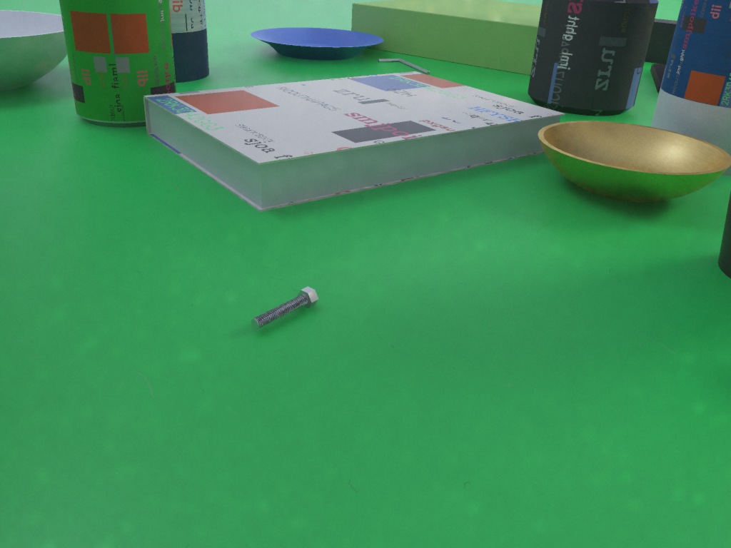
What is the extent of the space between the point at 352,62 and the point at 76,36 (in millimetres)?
336

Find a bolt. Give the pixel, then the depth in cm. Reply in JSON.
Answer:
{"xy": [287, 307], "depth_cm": 22.8}

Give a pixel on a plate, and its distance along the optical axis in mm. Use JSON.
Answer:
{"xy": [317, 40], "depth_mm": 765}

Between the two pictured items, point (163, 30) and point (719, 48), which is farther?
point (163, 30)

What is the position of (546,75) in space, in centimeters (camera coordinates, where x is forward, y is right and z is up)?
(52.8, 14.5, 15.9)

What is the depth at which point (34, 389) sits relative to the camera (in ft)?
0.618

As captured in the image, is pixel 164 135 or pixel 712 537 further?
pixel 164 135

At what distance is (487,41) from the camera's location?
2.246 feet

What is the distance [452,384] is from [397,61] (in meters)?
0.565

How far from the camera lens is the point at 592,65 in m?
0.504

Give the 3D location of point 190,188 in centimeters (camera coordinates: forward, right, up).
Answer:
(33.7, -9.0, 4.4)

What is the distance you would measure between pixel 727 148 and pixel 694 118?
0.026 metres

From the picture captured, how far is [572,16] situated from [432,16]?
24.6 cm

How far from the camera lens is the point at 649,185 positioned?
324 millimetres

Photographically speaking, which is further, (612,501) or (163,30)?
(163,30)

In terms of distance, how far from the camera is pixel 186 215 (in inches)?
12.07

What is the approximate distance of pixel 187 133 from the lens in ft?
1.214

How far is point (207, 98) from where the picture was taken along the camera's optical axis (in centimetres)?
41.0

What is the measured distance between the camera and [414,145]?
1.175ft
